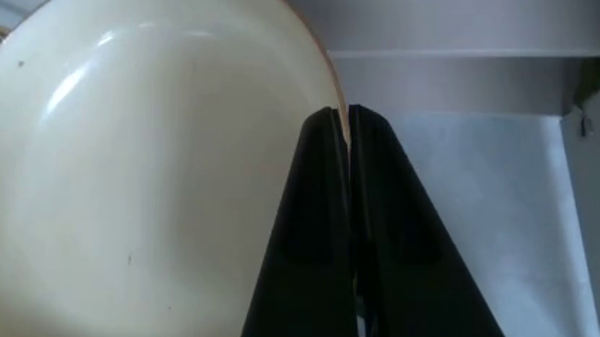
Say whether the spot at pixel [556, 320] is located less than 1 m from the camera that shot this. yes
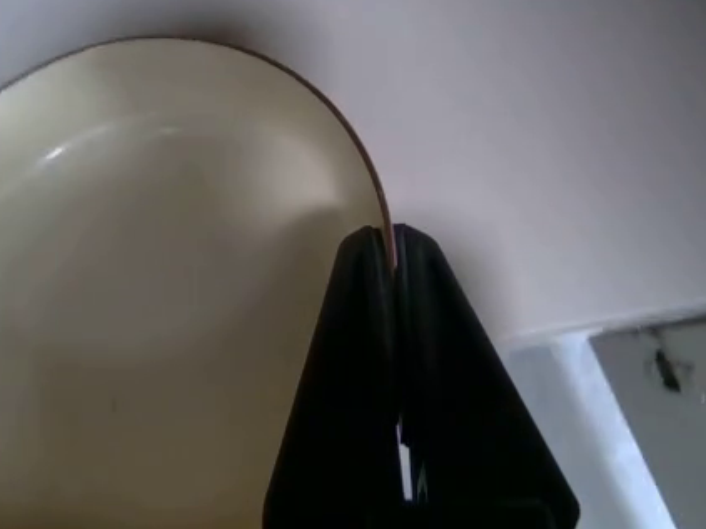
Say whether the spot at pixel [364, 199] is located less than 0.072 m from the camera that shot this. no
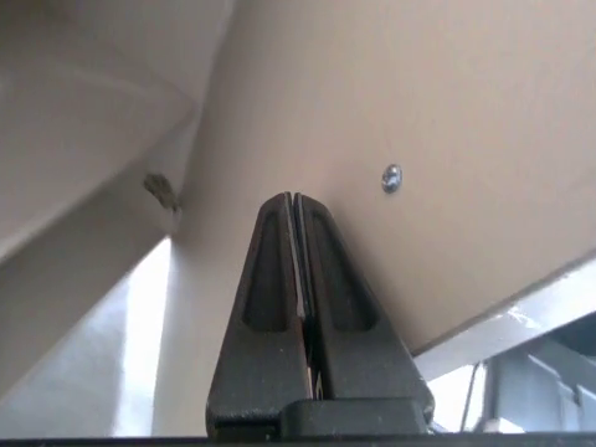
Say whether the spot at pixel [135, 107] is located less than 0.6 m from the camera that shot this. yes
